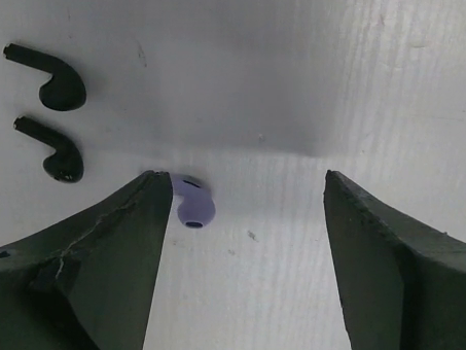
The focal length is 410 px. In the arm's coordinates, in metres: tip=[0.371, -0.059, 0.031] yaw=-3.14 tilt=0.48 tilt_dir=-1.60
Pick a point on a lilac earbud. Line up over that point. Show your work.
Lilac earbud: pixel (196, 210)
Going straight down, the gripper lands at: (244, 160)
Offset right in the image: about -0.018 m
Offset up in the image: about -0.018 m
Image right, in the arm's axes = (cos(yaw), sin(yaw)) = (cos(-3.14), sin(-3.14)) = (-1.000, -0.002)
Image up, in the arm's axes = (-sin(yaw), cos(yaw)) = (0.002, -1.000)
Move = offset right * image right + offset up * image up = -0.018 * (-1.000, -0.002) + (-0.018) * (0.002, -1.000) = (0.018, 0.018) m
Goal = tip + move = (0.371, -0.059) + (0.018, 0.018) = (0.389, -0.041) m
Distance to move = sqrt(0.018^2 + 0.018^2) = 0.025 m
Lined up to begin with (within 0.02 m)? 0.025 >= 0.02, so no
